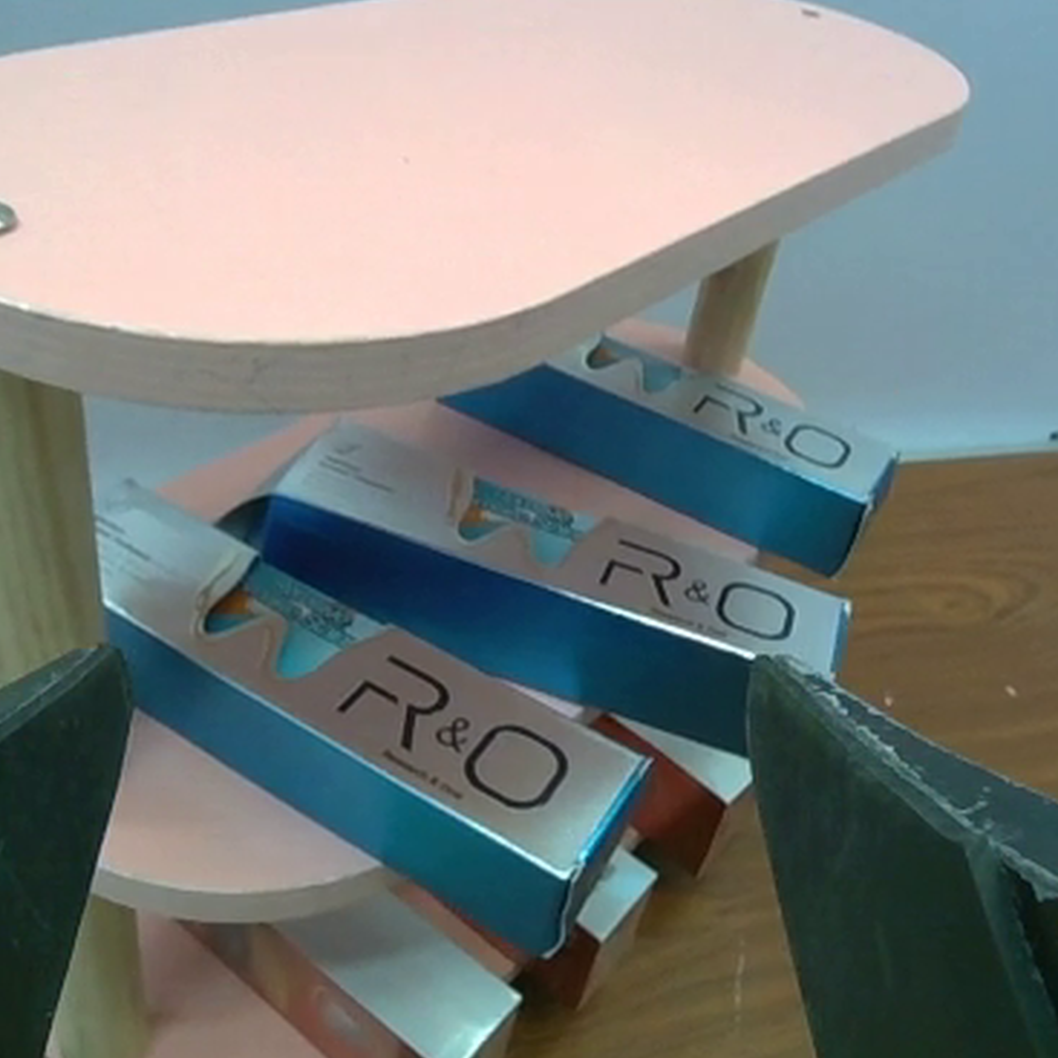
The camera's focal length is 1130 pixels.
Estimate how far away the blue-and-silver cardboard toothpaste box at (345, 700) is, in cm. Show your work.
Physical span ~ 5.5 cm
Edge pixels: (289, 803), (387, 626)
Span in the image = sqrt((387 - 289)**2 + (803 - 626)**2) = 202 px
Depth = focal length * physical span / span in the image = 1130 * 5.5 / 202 = 30.8 cm
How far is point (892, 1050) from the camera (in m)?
0.097
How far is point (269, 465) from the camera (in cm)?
44.2
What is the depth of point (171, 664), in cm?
31.1
